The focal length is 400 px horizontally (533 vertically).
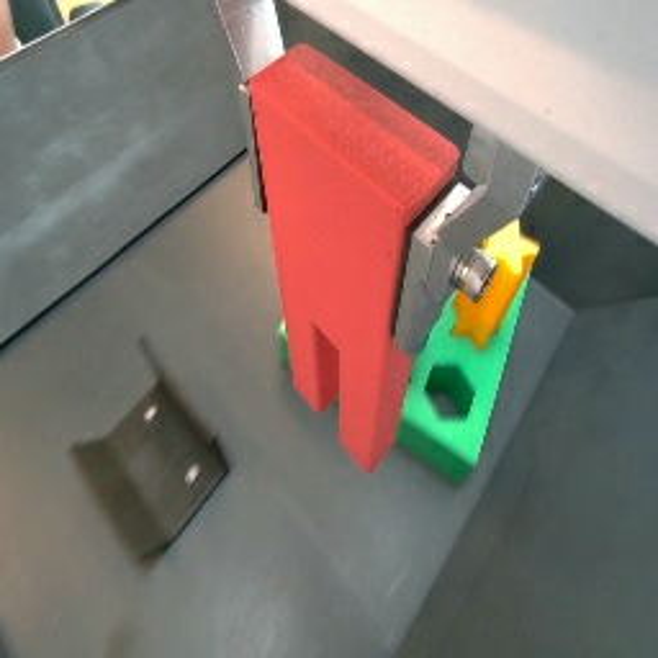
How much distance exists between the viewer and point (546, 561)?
33.0 cm

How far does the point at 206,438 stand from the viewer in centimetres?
39.3

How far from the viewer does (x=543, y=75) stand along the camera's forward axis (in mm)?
63

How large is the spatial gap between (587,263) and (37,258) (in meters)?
0.686

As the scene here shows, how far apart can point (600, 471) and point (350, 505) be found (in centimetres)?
23.1

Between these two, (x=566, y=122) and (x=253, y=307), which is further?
(x=253, y=307)

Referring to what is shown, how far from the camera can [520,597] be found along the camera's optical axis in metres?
0.324

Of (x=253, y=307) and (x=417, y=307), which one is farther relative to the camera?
(x=253, y=307)

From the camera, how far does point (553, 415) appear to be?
0.428m

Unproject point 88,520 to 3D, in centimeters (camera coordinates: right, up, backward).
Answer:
(-23.8, -14.7, -40.6)

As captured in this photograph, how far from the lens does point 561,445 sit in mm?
396

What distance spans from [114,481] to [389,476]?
0.931 ft

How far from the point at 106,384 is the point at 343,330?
0.410m

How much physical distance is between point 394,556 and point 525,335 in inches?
10.66

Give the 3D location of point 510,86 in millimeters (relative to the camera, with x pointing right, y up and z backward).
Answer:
(32, 31, -68)

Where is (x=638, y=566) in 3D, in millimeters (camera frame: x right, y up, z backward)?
(230, -129, -288)

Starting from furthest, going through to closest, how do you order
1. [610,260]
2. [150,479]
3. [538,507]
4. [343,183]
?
1. [610,260]
2. [150,479]
3. [538,507]
4. [343,183]

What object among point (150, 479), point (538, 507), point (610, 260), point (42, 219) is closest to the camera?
point (538, 507)

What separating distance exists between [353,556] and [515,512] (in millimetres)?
158

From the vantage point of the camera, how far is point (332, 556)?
39.7 centimetres

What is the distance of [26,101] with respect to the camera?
49.5 cm

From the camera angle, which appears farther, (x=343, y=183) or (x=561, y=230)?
(x=561, y=230)

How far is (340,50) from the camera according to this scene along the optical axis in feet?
2.131
